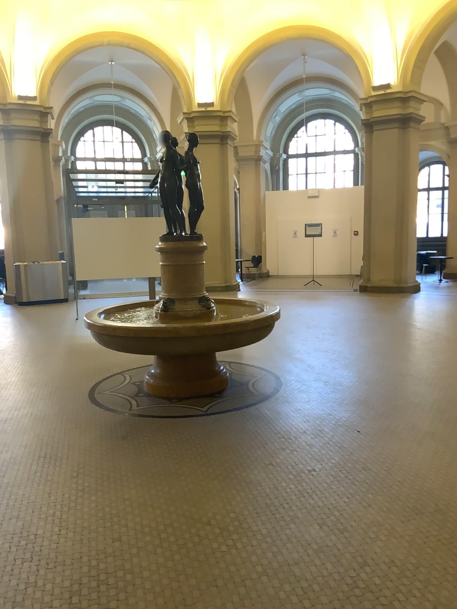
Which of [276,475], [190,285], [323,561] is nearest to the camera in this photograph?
[323,561]

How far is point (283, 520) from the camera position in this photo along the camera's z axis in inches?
106

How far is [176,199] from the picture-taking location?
4.91m

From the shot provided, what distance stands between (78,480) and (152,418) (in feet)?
3.64

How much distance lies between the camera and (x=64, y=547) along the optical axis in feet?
8.30

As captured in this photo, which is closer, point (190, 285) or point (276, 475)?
point (276, 475)

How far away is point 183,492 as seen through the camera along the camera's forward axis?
3029 mm

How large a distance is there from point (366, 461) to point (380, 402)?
1.17 metres

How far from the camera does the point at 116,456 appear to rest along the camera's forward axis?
353cm

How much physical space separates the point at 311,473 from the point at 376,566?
92 centimetres

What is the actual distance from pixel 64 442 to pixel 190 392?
4.39 feet

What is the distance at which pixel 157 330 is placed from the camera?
14.5 ft

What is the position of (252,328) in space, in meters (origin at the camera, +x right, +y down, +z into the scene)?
(0.23, 0.28, 4.64)

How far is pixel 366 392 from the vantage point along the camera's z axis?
4.70 metres

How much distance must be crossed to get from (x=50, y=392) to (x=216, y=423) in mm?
1866

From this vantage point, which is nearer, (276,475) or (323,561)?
(323,561)

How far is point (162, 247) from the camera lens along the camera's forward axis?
4.92m

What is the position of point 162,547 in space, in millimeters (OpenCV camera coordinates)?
(-326, 1240, 2508)

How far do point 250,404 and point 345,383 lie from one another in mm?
1054

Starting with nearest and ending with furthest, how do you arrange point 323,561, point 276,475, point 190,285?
point 323,561 → point 276,475 → point 190,285

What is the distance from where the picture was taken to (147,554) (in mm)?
2455

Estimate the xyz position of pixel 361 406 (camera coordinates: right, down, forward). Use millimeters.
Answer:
(1160, 942, 4359)
